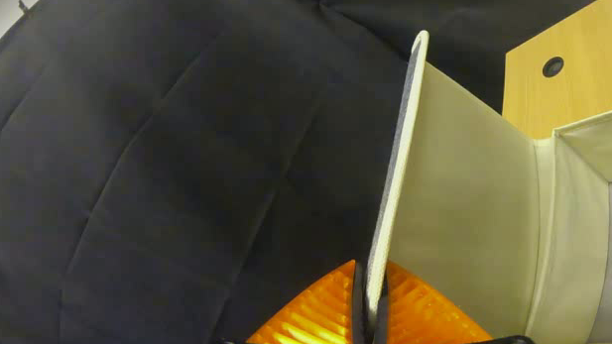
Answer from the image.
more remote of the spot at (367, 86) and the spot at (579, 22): The spot at (367, 86)
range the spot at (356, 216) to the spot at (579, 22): 76.5 cm
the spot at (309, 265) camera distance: 74.2 cm
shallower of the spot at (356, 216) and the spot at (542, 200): The spot at (542, 200)
